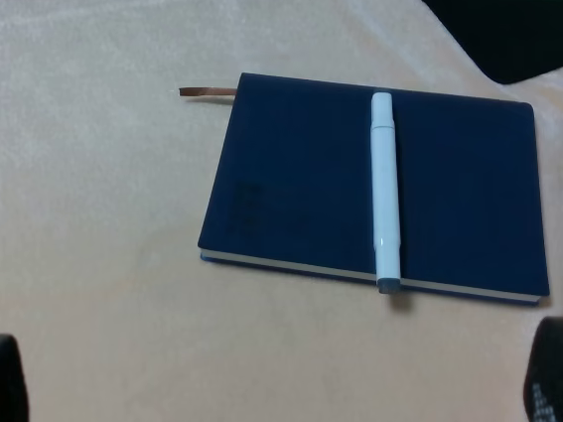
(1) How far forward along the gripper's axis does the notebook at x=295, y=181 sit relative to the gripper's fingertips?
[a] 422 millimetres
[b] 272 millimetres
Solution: [b]
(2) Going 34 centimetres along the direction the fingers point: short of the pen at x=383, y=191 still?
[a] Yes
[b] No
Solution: [b]
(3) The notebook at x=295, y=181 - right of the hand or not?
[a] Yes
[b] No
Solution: [a]
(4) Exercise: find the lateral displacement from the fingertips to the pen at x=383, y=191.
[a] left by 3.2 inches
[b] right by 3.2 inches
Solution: [b]
